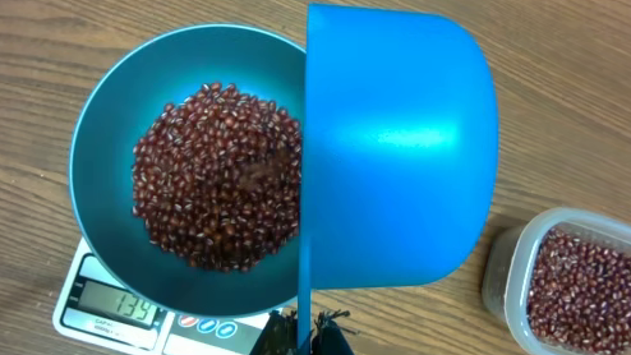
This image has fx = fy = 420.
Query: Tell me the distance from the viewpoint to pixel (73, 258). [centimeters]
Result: 28.6 cm
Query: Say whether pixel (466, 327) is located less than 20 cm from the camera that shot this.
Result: no
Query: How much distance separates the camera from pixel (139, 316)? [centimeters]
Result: 29.5 cm
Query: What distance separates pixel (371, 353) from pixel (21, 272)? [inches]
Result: 10.9 in
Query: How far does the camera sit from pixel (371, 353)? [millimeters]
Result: 346 mm
